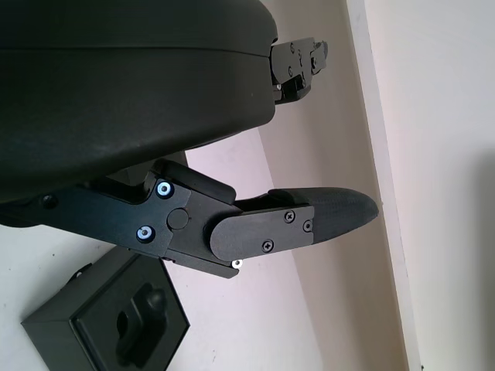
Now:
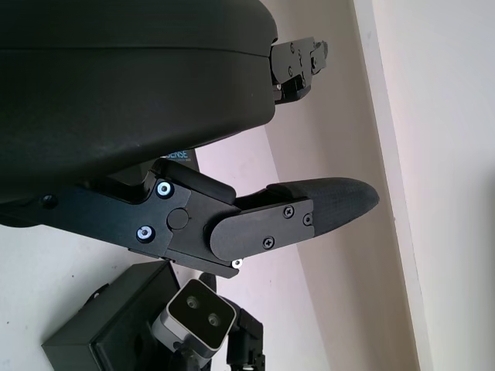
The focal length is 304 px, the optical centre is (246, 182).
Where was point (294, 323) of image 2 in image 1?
[283, 306]
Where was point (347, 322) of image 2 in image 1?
[336, 305]
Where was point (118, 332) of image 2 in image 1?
[100, 309]
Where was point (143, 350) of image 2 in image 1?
[127, 328]
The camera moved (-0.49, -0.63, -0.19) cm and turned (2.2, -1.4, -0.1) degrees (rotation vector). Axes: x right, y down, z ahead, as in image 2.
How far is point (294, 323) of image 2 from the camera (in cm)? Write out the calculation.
Match in image 1: (283, 306)
Lens distortion: small
Without the rotation = (283, 306) rotated by (-2.2, 1.4, 0.1) degrees = (291, 320)
Shift in x = 291 - 294 = -3 px, too small to triangulate
Depth ≈ 54.4 cm
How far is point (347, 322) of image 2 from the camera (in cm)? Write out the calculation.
Match in image 1: (336, 305)
Lens distortion: small
Without the rotation = (336, 305) rotated by (-2.2, 1.4, 0.1) degrees = (345, 320)
Shift in x = 345 - 347 = -2 px, too small to triangulate
Depth ≈ 64.9 cm
